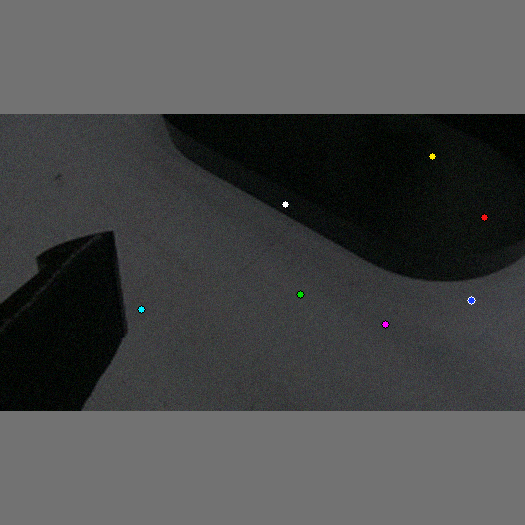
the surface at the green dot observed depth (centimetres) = 26.1
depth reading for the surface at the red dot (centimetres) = 27.0
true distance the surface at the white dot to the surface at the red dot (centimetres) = 12.2
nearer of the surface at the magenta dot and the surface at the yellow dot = surface at the magenta dot
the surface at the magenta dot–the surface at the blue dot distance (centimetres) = 5.0
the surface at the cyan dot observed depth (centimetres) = 27.0
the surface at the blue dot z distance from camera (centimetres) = 24.5
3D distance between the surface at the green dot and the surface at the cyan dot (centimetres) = 9.3
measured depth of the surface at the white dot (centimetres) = 28.1
